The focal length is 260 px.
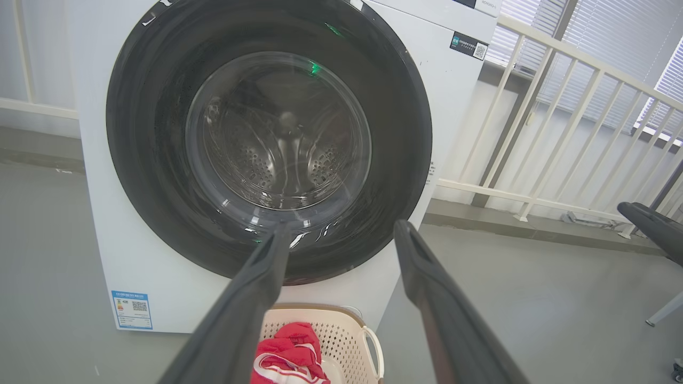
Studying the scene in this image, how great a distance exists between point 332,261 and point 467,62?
0.421 m

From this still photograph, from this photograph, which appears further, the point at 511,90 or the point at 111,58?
the point at 511,90

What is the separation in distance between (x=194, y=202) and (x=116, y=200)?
0.133m

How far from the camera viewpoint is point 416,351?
719 millimetres

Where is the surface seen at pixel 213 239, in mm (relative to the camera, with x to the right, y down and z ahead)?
(-226, 57, 452)

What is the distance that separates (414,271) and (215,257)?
460 millimetres

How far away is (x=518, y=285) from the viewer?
116.1 centimetres

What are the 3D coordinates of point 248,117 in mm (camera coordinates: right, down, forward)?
(-165, -157, 449)

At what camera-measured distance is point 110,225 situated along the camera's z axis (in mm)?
444

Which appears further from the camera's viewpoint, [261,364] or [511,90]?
[511,90]

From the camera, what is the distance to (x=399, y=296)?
0.901 meters

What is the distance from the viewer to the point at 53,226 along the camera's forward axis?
81.0cm

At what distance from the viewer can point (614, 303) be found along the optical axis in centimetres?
120.2

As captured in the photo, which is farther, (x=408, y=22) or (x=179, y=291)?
(x=179, y=291)

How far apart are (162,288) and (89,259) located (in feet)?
1.425

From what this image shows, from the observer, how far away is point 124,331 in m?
0.574

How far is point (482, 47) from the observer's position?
0.418 m

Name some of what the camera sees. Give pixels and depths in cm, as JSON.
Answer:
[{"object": "basket", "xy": [342, 330], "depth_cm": 60.5}, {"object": "washing machine", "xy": [101, 224], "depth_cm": 44.0}, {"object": "white railing", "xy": [539, 133], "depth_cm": 163.9}]
